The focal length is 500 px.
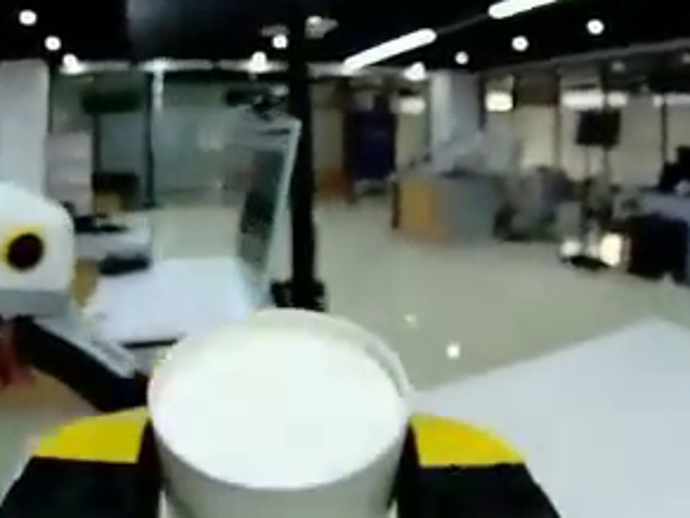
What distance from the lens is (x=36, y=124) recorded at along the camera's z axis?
5800 millimetres

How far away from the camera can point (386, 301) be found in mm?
3774

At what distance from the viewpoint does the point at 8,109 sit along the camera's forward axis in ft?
18.059

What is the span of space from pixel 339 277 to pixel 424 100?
2.855m

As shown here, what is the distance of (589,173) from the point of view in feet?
17.391

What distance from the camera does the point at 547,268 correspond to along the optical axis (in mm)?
4606

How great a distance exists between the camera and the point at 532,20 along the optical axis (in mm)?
5362

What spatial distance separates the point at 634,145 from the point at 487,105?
1926 mm

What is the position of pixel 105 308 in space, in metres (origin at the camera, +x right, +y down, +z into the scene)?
(-0.334, 0.077, 0.648)

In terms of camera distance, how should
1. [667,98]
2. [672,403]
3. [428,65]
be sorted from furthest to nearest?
[428,65], [667,98], [672,403]

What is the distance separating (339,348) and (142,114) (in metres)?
6.898

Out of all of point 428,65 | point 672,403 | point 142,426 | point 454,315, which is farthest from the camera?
point 428,65

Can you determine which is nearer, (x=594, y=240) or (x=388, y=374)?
(x=388, y=374)

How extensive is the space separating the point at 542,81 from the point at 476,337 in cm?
385.4

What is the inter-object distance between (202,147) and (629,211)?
519.4 cm

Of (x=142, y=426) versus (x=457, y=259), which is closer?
(x=142, y=426)

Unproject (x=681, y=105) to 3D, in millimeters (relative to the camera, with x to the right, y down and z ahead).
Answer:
(3804, -1513, 4444)

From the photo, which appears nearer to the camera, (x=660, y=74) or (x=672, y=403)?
(x=672, y=403)

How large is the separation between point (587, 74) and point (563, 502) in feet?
19.765

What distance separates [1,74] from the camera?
5296 millimetres

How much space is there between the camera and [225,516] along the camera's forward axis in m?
0.088

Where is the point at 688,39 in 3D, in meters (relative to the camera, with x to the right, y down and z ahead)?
(3.949, -2.218, 4.210)

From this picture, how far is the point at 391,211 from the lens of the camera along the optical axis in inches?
247.17
